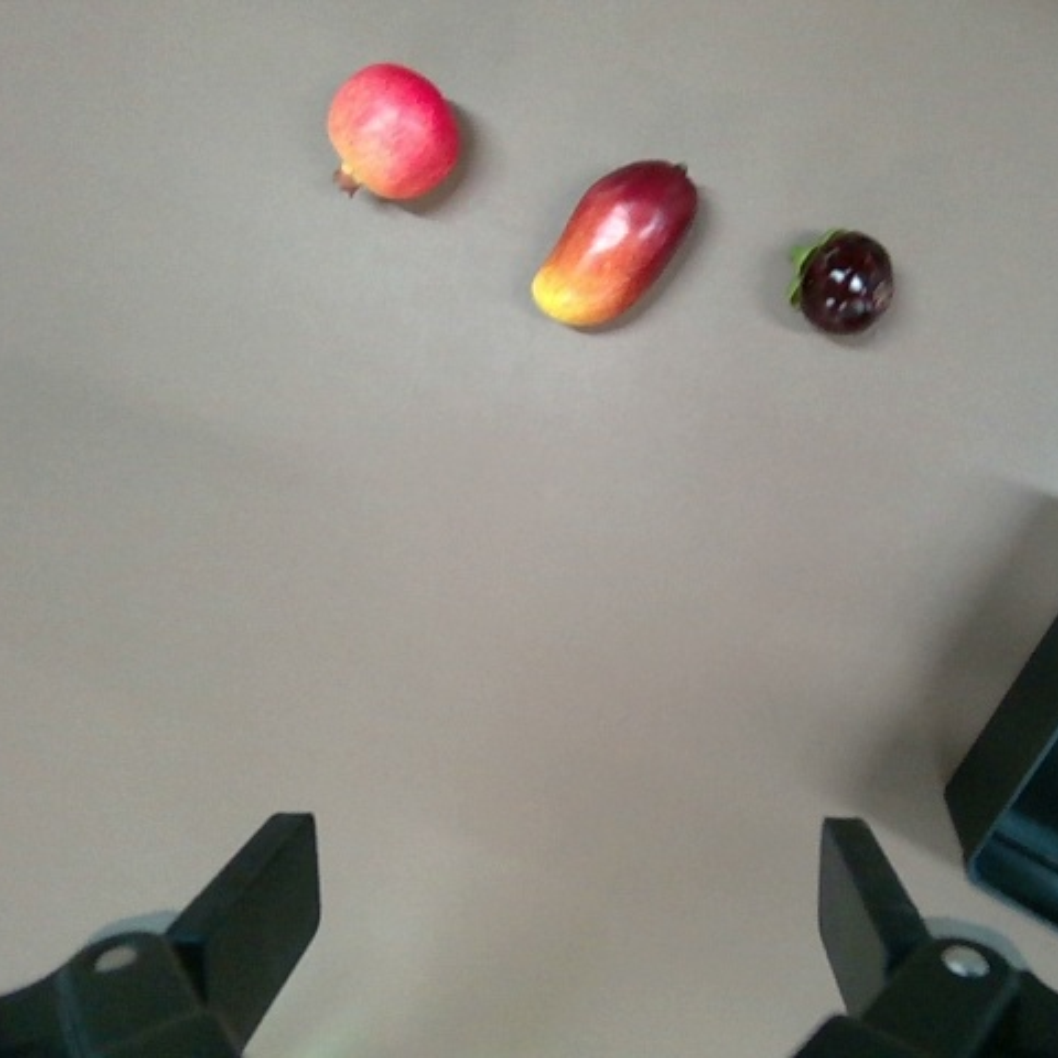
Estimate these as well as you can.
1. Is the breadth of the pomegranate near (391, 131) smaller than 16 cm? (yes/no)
Yes.
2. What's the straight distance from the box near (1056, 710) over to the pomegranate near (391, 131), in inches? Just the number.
20.8
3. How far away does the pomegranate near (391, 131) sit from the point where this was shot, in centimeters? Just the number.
52.1
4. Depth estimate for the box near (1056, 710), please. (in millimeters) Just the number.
493
